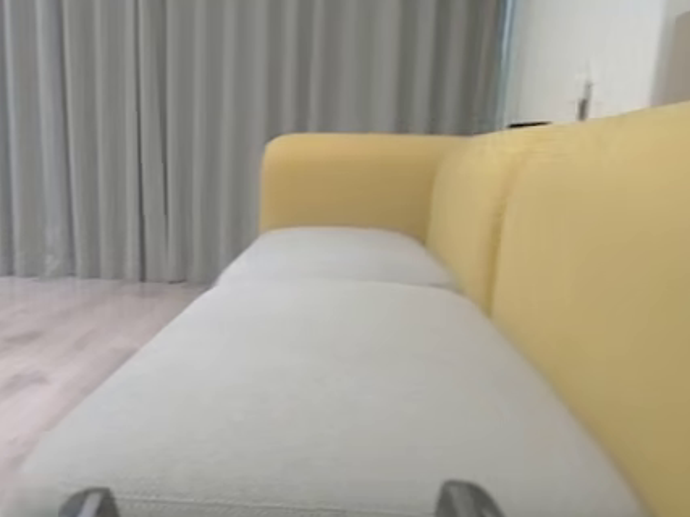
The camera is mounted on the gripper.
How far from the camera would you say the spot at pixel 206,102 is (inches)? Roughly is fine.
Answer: around 146 in
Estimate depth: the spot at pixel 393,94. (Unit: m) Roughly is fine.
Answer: around 3.72 m
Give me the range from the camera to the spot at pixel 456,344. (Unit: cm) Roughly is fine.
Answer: around 113 cm
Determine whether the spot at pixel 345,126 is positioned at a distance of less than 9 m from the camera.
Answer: yes
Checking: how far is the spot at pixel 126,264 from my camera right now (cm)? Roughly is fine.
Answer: around 376 cm
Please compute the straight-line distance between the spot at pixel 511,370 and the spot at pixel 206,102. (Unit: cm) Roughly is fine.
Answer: around 292 cm
